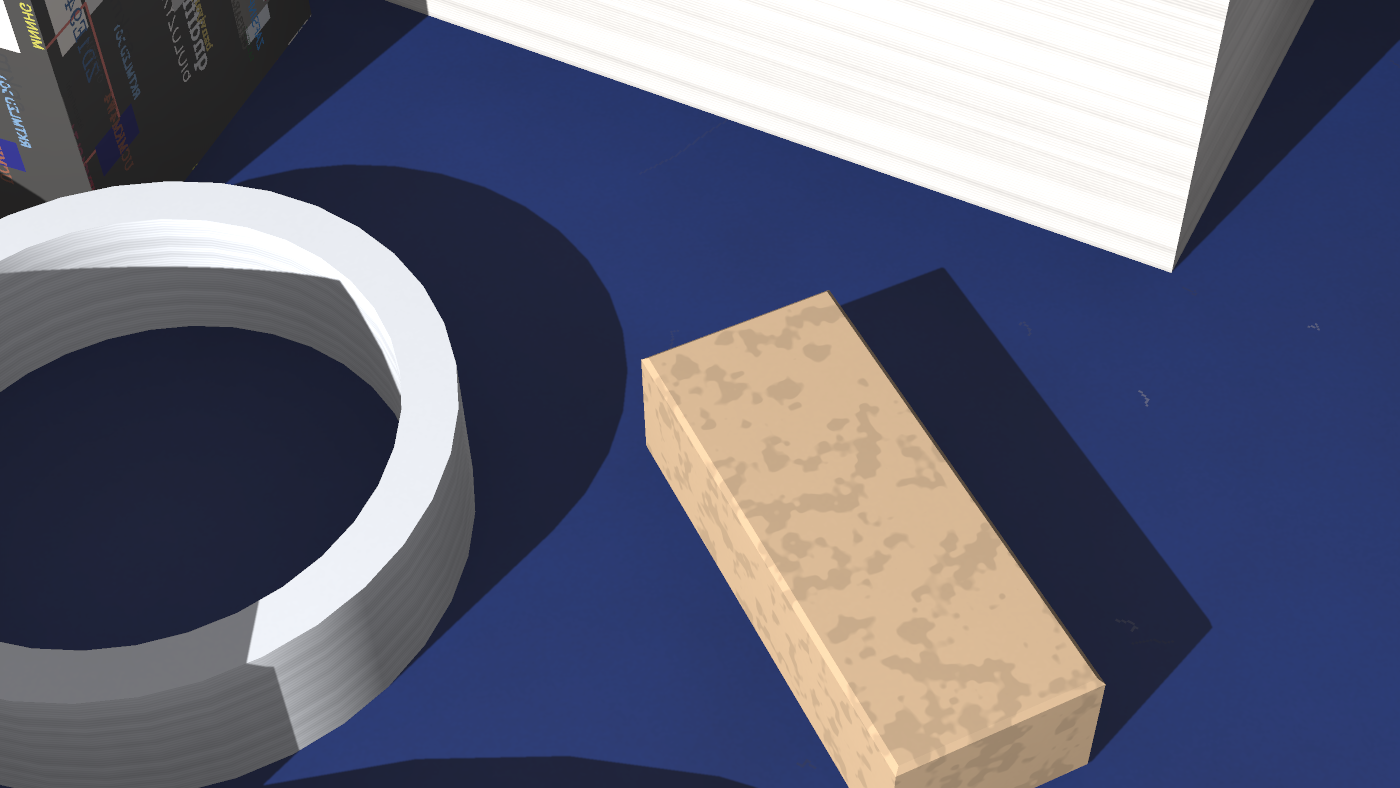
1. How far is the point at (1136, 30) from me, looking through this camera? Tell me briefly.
Around 32.2 cm.
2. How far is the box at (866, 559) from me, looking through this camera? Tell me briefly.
Around 29.3 cm.
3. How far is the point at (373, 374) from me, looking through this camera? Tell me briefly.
Around 33.7 cm.
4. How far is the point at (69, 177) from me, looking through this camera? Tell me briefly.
Around 34.3 cm.
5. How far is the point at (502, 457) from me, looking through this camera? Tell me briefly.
Around 33.2 cm.
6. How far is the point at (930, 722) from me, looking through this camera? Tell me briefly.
Around 27.7 cm.
